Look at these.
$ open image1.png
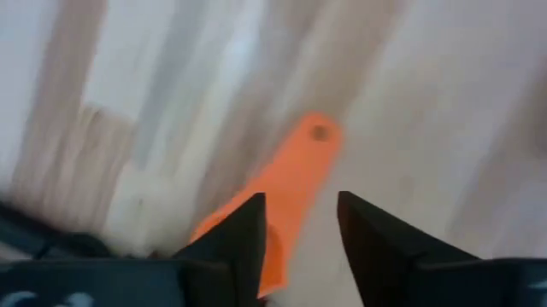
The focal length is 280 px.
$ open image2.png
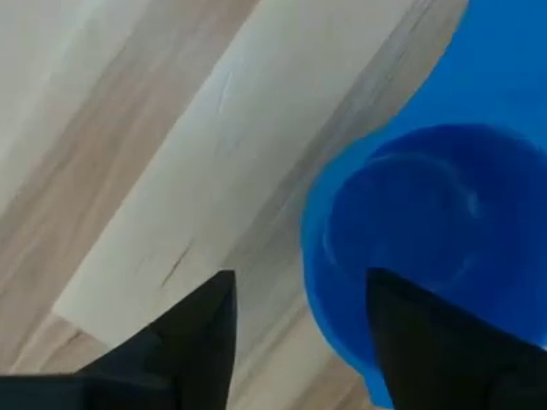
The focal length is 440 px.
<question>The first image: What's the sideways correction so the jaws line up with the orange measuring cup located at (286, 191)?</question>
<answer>0.4 cm to the left, approximately.</answer>
